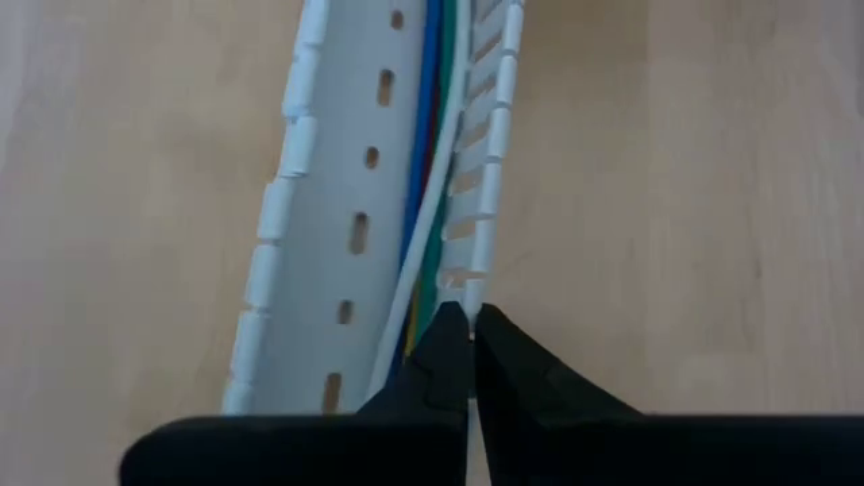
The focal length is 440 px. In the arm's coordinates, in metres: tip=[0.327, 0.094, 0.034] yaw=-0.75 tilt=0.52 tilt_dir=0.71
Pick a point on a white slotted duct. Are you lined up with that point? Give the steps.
White slotted duct: pixel (354, 203)
Spot straight below the gripper: (460, 322)
Gap right in the image ≈ -0.034 m
Gap up in the image ≈ 0.038 m
Image right, in the arm's axes = (cos(yaw), sin(yaw)) = (cos(-0.75), sin(-0.75)) = (0.732, -0.682)
Image up, in the arm's axes = (-sin(yaw), cos(yaw)) = (0.682, 0.732)
Move = gap right × image right + gap up × image up = -0.034 × (0.732, -0.682) + 0.038 × (0.682, 0.732) = (0.001, 0.051) m
Target = tip + move = (0.327, 0.094) + (0.001, 0.051) = (0.328, 0.145) m
Distance to move = √(0.001² + 0.051²) = 0.051 m
Lined up (within 0.02 m)? 0.051 ≥ 0.02, so no
